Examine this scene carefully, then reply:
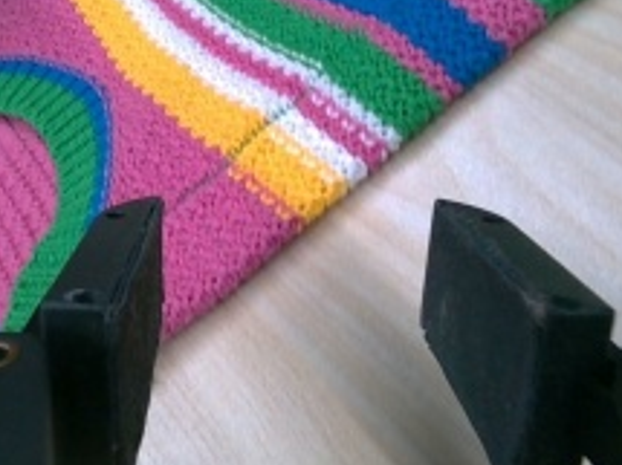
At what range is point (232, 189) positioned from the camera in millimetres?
156

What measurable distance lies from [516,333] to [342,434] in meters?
0.067

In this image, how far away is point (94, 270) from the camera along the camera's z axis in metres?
0.075

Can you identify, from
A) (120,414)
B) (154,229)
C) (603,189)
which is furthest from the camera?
(603,189)

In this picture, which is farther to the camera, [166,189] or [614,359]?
[166,189]

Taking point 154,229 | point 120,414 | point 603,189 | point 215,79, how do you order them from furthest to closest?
point 215,79
point 603,189
point 154,229
point 120,414

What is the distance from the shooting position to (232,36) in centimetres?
17.8

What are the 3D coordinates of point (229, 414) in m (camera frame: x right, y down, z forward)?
(-0.018, 0.041, 0.142)

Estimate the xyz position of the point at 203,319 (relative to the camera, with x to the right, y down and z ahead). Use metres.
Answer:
(-0.026, 0.021, 0.153)

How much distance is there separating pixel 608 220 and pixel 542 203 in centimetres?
1.3

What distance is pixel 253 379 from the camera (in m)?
0.144

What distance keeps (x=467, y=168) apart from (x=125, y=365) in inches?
4.05

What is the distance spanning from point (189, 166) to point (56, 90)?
0.206 ft

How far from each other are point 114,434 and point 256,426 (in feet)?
0.236

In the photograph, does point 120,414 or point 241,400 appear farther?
point 241,400

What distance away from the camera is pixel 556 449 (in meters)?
0.077

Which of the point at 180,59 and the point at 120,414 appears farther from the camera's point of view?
the point at 180,59

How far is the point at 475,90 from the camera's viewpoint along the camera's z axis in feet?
0.525

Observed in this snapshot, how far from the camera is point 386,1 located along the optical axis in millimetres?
168

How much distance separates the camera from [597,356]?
73mm

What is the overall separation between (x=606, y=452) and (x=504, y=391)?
0.012 metres

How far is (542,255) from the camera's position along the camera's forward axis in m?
0.085

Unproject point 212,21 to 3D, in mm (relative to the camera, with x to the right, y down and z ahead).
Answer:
(-30, -63, 183)
